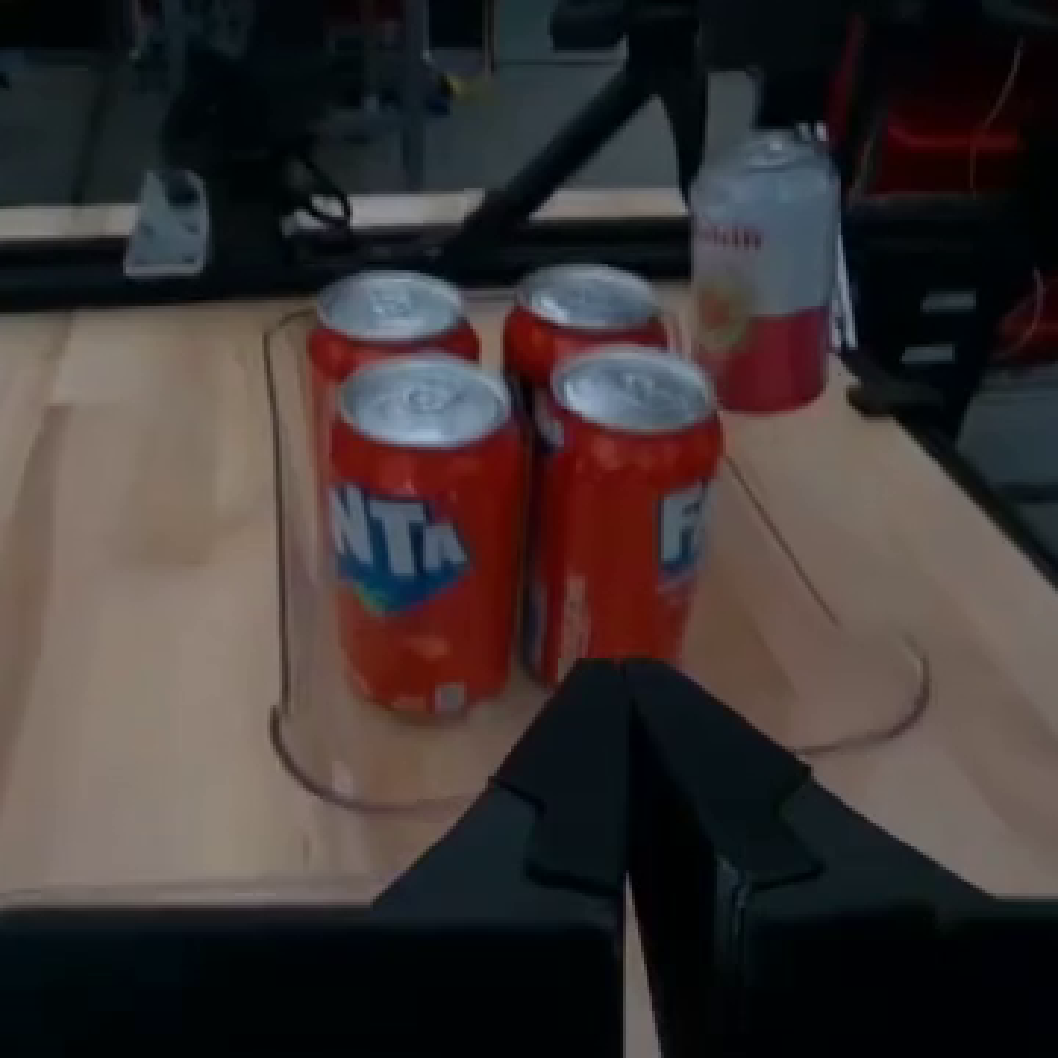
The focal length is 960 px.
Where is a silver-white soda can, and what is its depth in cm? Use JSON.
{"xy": [762, 195], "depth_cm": 40.9}
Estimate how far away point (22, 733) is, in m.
0.35
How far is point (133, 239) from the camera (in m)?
0.64
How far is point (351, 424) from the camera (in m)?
0.28
